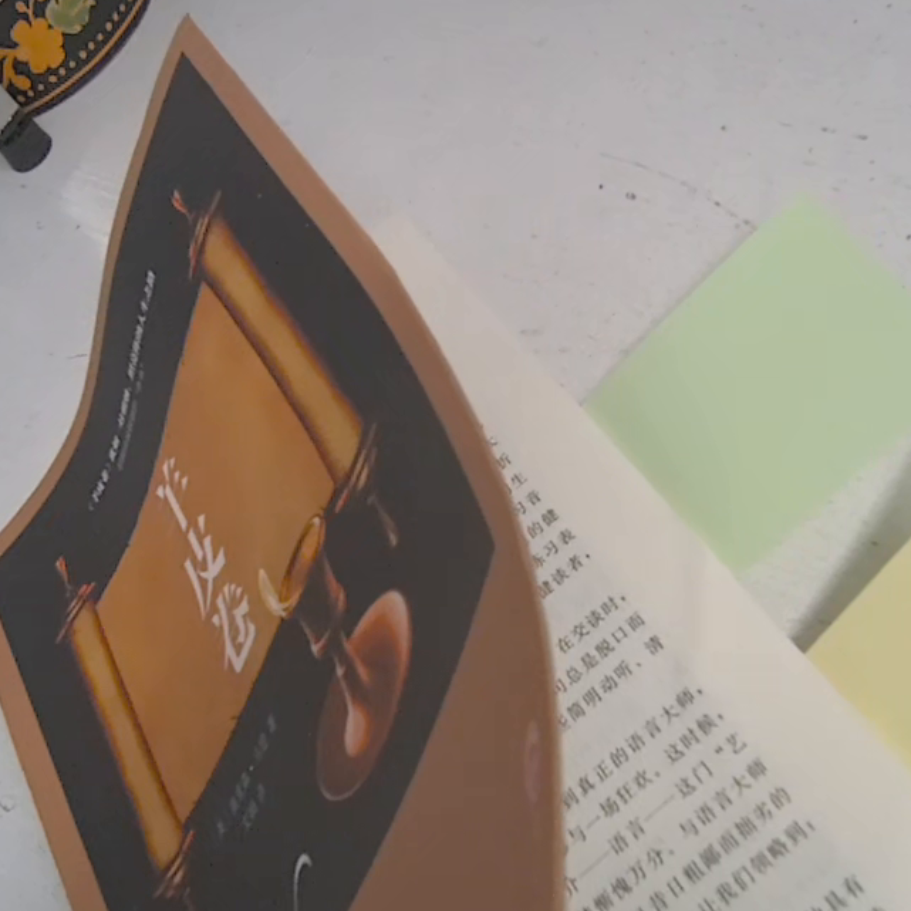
Q: Before I do anything, I need to know how wide the green note seen at [779, 380] is. Measure in cm. Return JSON.
A: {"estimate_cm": 6.5}
Q: Find the brown book and give the pixel. Return JSON.
A: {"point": [263, 550]}
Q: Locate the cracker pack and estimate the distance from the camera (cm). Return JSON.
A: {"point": null, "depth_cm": null}
